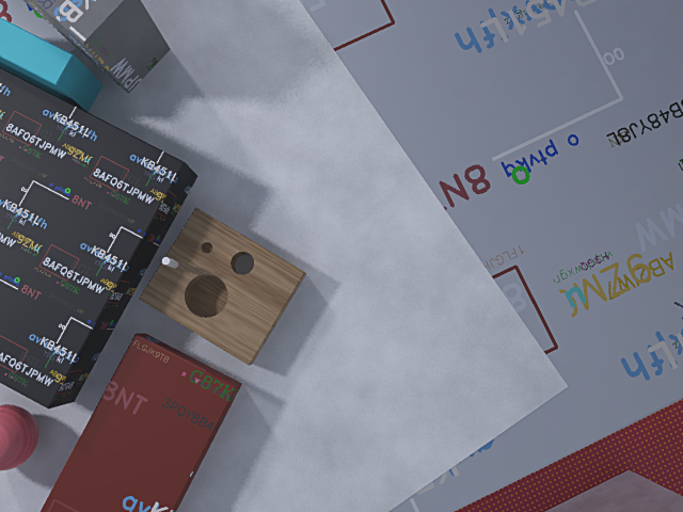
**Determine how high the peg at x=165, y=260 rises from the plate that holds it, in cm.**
2.3

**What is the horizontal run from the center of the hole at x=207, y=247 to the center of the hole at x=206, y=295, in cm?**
3.1

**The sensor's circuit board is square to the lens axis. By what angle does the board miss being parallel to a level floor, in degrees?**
6

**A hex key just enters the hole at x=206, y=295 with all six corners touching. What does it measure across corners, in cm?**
2.8

